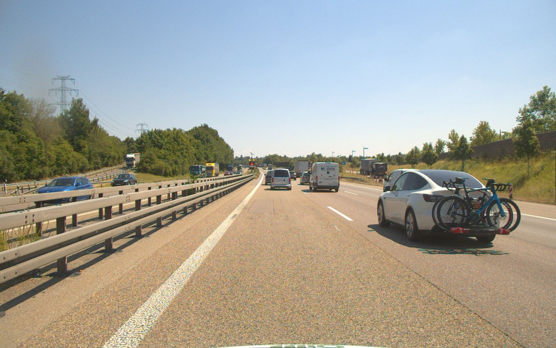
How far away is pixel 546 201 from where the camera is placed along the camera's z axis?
91.4ft

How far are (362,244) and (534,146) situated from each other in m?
37.5

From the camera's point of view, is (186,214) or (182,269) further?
(186,214)

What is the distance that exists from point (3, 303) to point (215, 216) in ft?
34.9

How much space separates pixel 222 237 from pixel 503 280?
6.27 meters

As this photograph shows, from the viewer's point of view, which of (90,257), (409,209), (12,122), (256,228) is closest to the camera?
(90,257)

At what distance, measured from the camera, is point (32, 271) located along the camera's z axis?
5.36 meters

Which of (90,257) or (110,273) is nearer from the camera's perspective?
(110,273)

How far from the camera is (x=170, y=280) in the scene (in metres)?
6.67

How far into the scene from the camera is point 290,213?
17.7 metres

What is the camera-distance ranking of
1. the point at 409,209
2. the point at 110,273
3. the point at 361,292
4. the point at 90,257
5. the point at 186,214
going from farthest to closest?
the point at 186,214
the point at 409,209
the point at 90,257
the point at 110,273
the point at 361,292

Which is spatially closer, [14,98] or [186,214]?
[186,214]

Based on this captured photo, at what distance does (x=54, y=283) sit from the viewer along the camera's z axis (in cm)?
641

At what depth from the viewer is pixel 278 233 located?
11.8 meters

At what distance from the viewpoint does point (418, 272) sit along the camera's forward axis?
732 cm

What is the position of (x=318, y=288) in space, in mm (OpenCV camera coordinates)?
(487, 1493, 6244)

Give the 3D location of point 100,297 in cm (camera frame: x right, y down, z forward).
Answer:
(-225, 148, 576)

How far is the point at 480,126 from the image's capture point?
7367 cm

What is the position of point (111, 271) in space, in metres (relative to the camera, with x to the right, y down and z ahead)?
(-2.68, 1.49, 7.33)

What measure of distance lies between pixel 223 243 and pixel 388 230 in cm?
489

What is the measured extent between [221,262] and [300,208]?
12.0m

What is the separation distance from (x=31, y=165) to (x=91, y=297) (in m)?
80.5

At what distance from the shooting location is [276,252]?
29.9 ft
